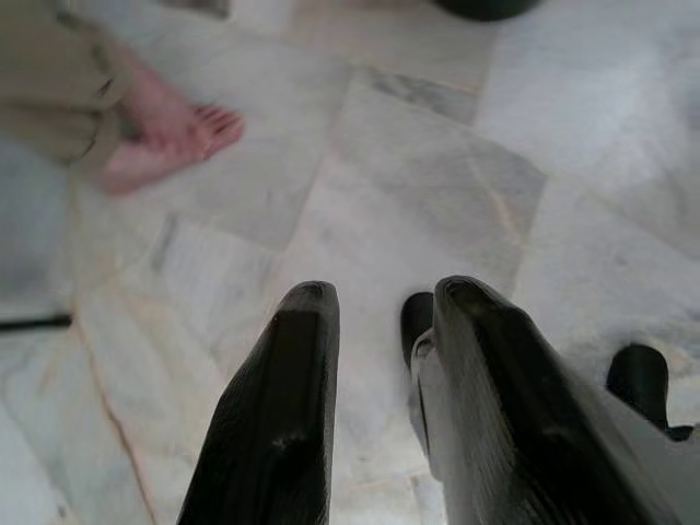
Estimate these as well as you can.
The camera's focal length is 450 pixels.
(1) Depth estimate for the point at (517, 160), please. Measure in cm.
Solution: Depth: 66.3cm.
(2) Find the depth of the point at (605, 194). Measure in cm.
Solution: I'd say 64.4cm.
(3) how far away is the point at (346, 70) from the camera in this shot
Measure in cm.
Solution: The camera is 72.1cm from the point at (346, 70).
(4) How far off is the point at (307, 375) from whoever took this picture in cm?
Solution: Looks like 6.3cm.
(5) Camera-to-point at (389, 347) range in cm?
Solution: 64.4cm.
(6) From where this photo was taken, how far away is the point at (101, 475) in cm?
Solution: The camera is 69.5cm from the point at (101, 475).
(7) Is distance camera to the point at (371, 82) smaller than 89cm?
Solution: Yes.
